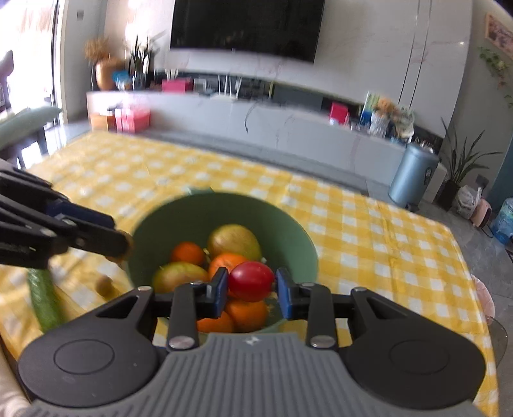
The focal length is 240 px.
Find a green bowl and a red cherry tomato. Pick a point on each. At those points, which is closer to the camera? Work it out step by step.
Green bowl: pixel (189, 217), depth ≈ 30.2 cm
Red cherry tomato: pixel (250, 281), depth ≈ 13.3 cm
Compare the depths: 13.3 < 30.2
Closer: red cherry tomato
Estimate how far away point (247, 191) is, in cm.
47.1
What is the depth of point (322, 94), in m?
1.658
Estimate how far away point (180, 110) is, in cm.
175.5
